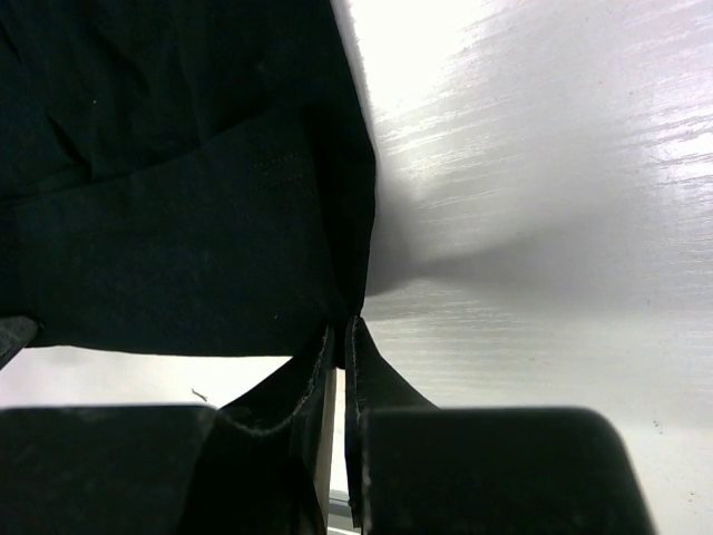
The vector from the t-shirt at 179,201 to the surface at 349,376 has a length of 0.13 m.
The camera is separated from the t-shirt at 179,201 by 0.19 m.
Measured from the camera, the surface at 680,256 is 0.12 m away.
The range from the camera to the surface at 349,376 is 0.09 m.
The range from the camera to the surface at 59,272 is 0.25 m.
Out of the surface at 372,468 and the surface at 586,123, the one further from the camera is the surface at 586,123.
The range from the camera to the surface at 448,353 is 0.17 m.
Seen from the camera, the surface at 491,197 lies at a depth of 0.14 m.
